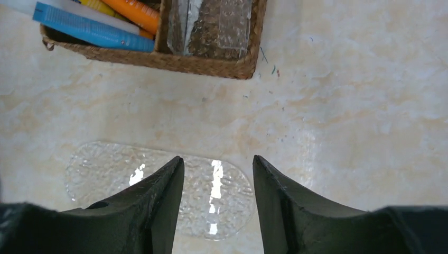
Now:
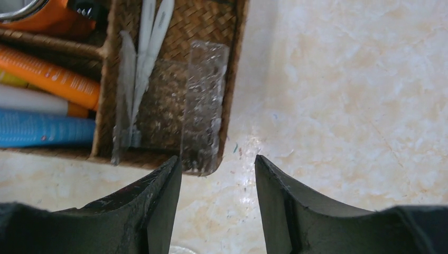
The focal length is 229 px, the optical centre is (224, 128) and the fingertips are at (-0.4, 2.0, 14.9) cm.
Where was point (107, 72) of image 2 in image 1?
out of view
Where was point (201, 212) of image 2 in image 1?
[242, 130]
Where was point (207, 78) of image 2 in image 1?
out of view
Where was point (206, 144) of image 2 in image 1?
[237, 42]
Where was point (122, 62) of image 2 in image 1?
out of view
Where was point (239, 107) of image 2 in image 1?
[276, 33]
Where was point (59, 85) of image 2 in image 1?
[134, 10]
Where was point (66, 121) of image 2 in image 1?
[138, 36]
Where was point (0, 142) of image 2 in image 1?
[95, 37]
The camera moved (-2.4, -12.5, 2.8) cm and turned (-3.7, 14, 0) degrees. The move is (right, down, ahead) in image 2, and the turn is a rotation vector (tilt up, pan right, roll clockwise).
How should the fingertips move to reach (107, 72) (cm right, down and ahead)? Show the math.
Same point in image 1: out of view, so can't triangulate
Depth by eye ≈ 19.1 cm
Right of the camera = (x − centre x) × depth / focal length = (107 − 224) × 19.1 / 229 = -9.8 cm
Down from the camera = (y − centre y) × depth / focal length = (72 − 128) × 19.1 / 229 = -4.7 cm
Offset = (right, down, depth) − fingertips = (-9.8, -4.7, 19.1) − (-0.4, 2.0, 14.9) = (-9.4, -6.7, 4.2) cm
Between the fingers? no
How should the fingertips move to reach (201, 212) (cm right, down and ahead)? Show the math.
Same point in image 1: (242, 130)
Lens distortion: small
Corrected for the turn = (242, 130) rotated by (3.7, -14, 0) degrees = (186, 115)
Disparity in y = 115 − 212 = -97 px
Pixels from centre = 115 − 128 = -13 px
Depth = (focal length × move down − pixels from centre × move ahead) / disparity = (229 × (-12.5) − (-13) × 2.8) / (-97) = (-2862.5 − (-36.4)) / (-97) = -2826.1 / (-97) = 29.1 cm
Right of the camera = (x − centre x) × depth / focal length = (201 − 224) × 29.1 / 229 = -2.9 cm
Down from the camera = (y − centre y) × depth / focal length = (212 − 128) × 29.1 / 229 = 10.7 cm
Offset = (right, down, depth) − fingertips = (-2.9, 10.7, 29.1) − (-0.4, 2.0, 14.9) = (-2.5, 8.7, 14.2) cm
Between the fingers? no
